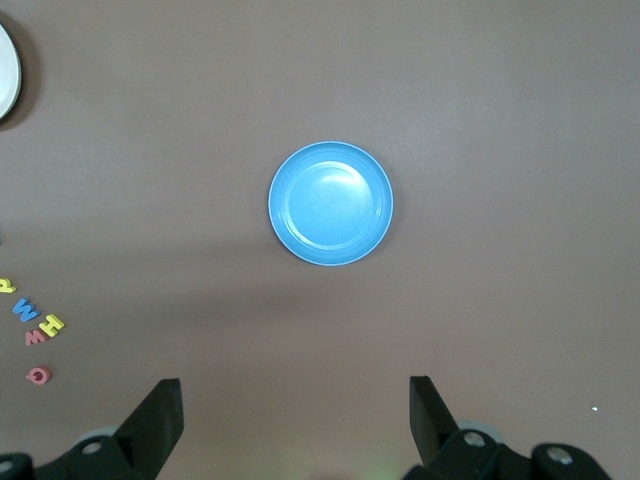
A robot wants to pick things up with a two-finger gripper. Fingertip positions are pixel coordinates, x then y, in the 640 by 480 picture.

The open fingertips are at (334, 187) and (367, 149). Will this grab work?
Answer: Yes

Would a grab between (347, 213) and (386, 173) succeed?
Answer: No

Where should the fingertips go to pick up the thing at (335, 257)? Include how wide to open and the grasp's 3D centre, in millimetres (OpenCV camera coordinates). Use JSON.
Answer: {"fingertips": [[338, 197], [394, 190]], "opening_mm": 90, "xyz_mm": [72, -77, 630]}

